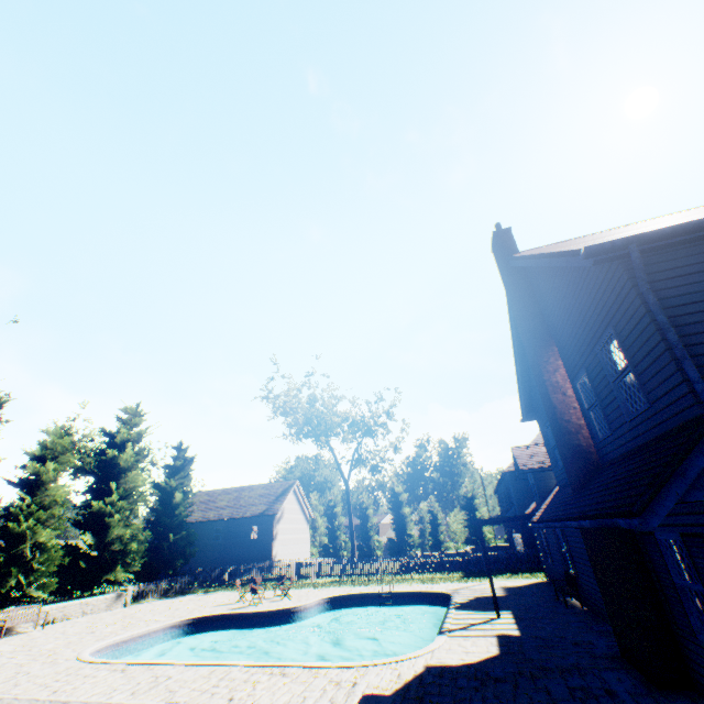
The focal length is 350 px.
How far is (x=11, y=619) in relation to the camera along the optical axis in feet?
52.5

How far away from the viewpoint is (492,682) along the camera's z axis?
7352 millimetres

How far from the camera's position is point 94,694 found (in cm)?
832

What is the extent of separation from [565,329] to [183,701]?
12.3 meters

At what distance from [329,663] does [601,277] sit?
36.3 ft

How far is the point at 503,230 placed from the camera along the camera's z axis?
491 inches

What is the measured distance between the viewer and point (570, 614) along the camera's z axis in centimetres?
1220

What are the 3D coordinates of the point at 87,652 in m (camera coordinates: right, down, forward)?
(-8.88, 10.10, 11.81)

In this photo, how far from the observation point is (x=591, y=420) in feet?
28.5

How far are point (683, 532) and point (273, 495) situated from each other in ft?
149

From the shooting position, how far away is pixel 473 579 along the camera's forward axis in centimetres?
2244

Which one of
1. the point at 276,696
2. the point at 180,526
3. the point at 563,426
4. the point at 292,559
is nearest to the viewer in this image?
the point at 276,696

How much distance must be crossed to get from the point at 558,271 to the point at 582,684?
8803mm

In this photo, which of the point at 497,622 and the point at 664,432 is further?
the point at 497,622

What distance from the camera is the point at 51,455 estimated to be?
21594 millimetres

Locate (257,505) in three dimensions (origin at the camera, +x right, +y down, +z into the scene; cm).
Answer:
(-1175, 1917, 4397)

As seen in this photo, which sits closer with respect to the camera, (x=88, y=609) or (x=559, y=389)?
(x=559, y=389)

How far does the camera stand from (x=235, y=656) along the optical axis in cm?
1641

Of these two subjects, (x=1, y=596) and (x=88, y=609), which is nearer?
(x=1, y=596)

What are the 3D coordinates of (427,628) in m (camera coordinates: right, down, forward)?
(3.98, 14.63, 18.61)

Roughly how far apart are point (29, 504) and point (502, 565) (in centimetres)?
3056

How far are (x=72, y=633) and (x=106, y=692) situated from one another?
1027cm

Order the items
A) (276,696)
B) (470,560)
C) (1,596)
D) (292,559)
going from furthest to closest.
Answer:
(292,559) → (470,560) → (1,596) → (276,696)
